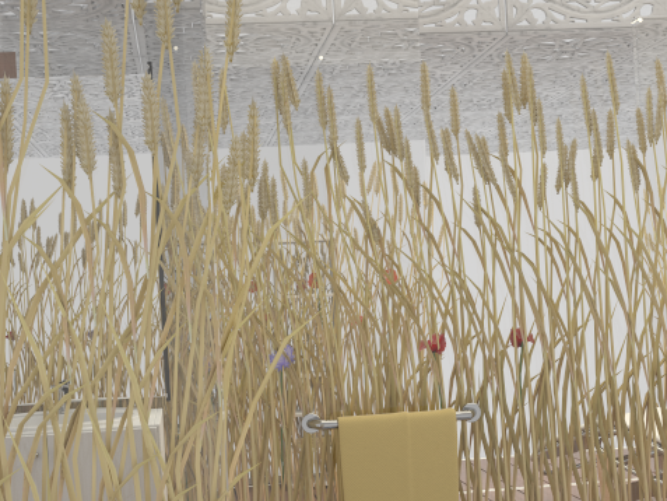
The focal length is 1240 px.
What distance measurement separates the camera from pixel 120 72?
5.62 feet

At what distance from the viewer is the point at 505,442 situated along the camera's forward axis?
3.03m

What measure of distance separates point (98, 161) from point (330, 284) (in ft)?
4.41

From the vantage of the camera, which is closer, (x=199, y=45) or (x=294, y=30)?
(x=199, y=45)

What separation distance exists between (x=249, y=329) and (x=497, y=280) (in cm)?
62

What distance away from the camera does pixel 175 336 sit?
1.71 m

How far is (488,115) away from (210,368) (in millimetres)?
1536

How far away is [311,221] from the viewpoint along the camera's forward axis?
2995 millimetres

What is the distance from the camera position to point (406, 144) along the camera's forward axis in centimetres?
303

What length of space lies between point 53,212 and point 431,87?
60.0 inches

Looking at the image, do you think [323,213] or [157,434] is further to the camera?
[323,213]

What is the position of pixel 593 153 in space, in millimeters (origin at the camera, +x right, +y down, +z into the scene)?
(645, -240, 3086)

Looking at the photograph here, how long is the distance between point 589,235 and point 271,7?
956 millimetres

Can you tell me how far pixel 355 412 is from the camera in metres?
2.99

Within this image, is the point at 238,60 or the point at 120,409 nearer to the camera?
the point at 120,409

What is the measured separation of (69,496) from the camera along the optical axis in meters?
1.68

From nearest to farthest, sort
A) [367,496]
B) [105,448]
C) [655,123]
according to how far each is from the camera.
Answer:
[105,448] < [367,496] < [655,123]

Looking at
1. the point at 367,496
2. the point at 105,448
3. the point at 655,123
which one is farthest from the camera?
the point at 655,123

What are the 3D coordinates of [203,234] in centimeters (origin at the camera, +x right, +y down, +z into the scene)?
(-18, -2, 172)

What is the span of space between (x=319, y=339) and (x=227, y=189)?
1.26 metres

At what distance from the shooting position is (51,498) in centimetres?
168

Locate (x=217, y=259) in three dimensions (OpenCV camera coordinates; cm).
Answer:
(-28, 2, 296)

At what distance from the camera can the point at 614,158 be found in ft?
10.1
